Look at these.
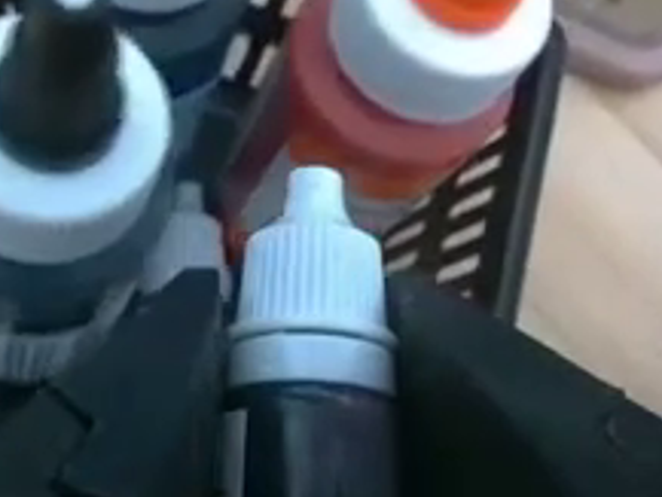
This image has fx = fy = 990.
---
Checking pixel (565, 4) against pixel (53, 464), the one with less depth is pixel (53, 464).
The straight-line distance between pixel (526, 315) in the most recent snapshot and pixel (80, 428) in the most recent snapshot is 17.4 centimeters.
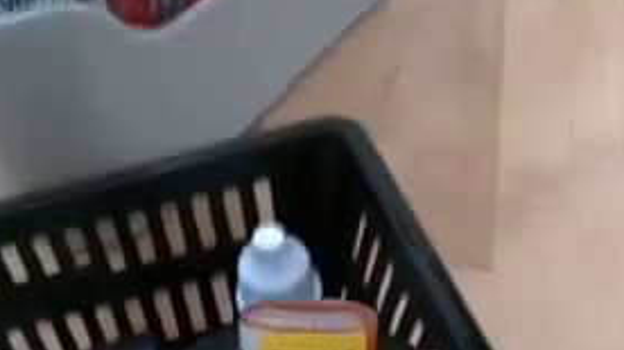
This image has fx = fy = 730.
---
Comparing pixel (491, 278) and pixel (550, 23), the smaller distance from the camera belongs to pixel (491, 278).
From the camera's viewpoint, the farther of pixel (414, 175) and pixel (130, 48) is pixel (414, 175).
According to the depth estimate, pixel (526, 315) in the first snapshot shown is 23.2 centimeters from the camera.
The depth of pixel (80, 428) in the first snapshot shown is 6.9 centimeters.
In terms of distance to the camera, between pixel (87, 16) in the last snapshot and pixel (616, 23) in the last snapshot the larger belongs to pixel (616, 23) in the last snapshot.
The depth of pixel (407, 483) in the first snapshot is 9.8 centimeters.
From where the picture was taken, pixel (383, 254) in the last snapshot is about 14.1 centimeters away.
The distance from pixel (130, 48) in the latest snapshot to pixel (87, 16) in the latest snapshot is 1.5 centimeters.
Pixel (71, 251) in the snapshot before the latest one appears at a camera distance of 11.3 centimeters.
